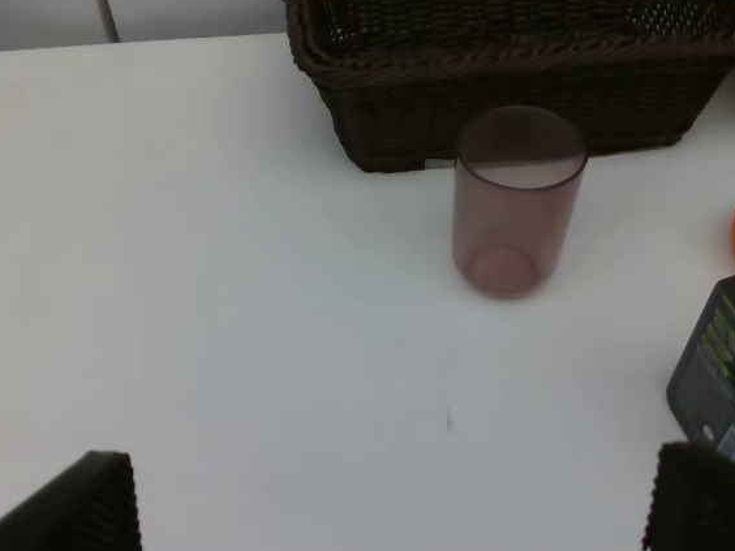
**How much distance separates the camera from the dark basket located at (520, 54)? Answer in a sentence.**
The depth of the dark basket located at (520, 54) is 0.471 m.

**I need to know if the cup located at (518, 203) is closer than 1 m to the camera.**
yes

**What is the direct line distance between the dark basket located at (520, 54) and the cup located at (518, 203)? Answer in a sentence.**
The distance of the dark basket located at (520, 54) from the cup located at (518, 203) is about 0.114 m.

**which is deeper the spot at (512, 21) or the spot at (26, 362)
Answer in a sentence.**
Of the two, the spot at (512, 21) and the spot at (26, 362), the farther is the spot at (512, 21).

